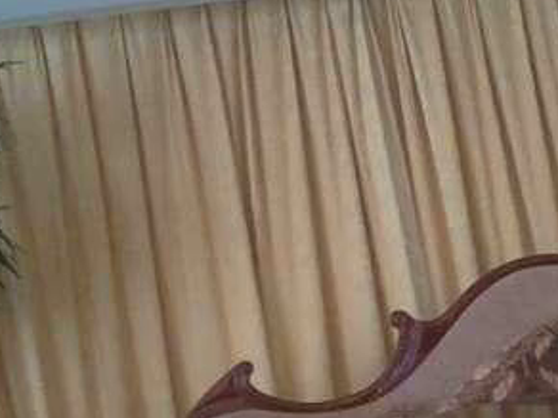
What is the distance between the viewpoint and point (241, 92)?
319.8cm

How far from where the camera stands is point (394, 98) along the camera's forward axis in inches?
127.38

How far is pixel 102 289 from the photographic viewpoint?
3.077m

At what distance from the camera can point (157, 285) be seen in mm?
3087

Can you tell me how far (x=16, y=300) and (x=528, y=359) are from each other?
1.981m

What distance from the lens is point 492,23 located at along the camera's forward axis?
10.765ft

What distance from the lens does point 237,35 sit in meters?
3.232

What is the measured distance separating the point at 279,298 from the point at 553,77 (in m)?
1.529

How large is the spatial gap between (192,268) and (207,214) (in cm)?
22.7

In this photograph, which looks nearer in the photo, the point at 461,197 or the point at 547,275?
the point at 547,275

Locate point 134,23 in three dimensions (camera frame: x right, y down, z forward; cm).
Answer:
(-57.7, -74.7, 322.8)

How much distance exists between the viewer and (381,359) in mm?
3001

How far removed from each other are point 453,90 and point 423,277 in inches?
32.39

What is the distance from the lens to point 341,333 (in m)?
3.079

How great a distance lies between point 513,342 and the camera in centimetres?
238.2

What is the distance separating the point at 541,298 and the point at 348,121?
44.79 inches

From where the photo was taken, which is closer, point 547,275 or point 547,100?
point 547,275

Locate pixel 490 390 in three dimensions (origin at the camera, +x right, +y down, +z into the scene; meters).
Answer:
(0.658, 0.565, 2.251)

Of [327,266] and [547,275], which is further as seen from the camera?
[327,266]

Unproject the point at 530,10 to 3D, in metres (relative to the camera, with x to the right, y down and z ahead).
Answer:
(1.104, -0.869, 3.288)

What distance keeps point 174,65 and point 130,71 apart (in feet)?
0.583
